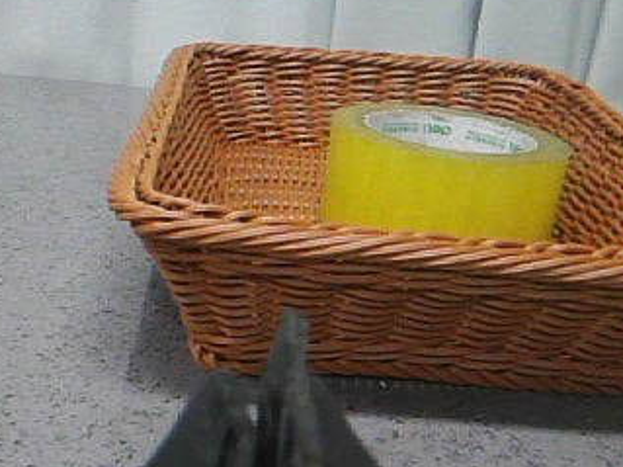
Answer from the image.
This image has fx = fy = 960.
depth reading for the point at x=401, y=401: 0.336 m
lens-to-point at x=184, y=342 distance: 0.359 m
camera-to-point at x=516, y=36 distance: 0.770 m
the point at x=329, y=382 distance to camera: 0.341 m
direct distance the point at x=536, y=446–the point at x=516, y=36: 0.512 m
